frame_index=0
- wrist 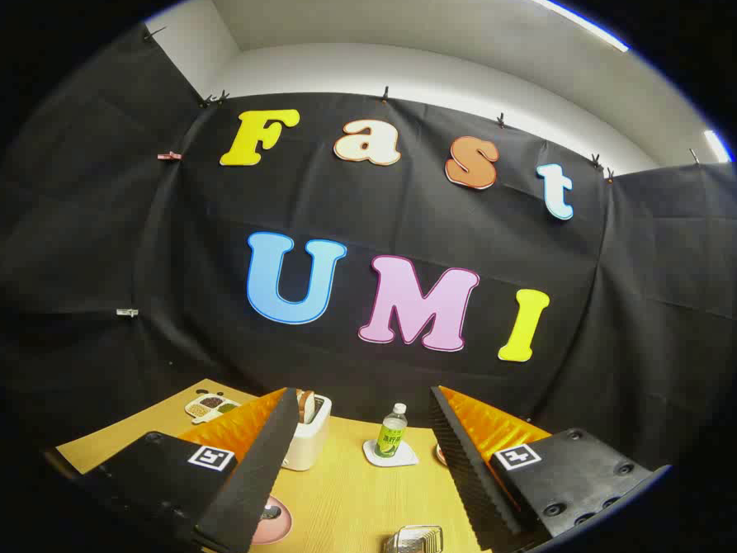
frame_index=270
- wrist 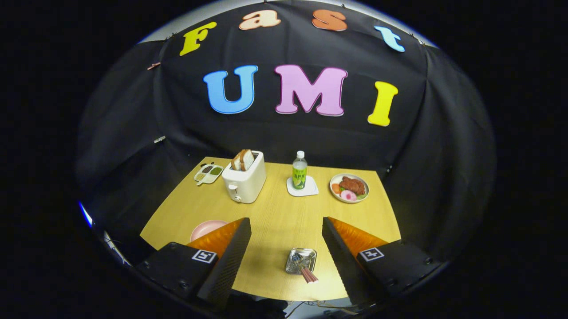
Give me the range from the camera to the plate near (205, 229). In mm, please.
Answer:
I'd say 450 mm.
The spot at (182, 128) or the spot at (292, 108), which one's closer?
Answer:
Closer: the spot at (292, 108)
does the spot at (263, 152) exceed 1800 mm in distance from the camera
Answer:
no
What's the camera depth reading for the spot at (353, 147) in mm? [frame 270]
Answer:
The camera is 759 mm from the spot at (353, 147).
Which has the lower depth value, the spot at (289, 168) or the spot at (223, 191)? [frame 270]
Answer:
That's the spot at (223, 191).
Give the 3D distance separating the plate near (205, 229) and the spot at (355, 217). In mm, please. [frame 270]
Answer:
About 600 mm apart.
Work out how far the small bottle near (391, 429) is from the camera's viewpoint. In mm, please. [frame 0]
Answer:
About 558 mm.
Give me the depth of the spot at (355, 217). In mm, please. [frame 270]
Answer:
Maybe 506 mm.
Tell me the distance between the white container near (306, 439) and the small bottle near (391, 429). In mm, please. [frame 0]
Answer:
My estimate is 214 mm.
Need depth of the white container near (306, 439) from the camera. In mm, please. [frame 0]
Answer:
It's about 460 mm away.
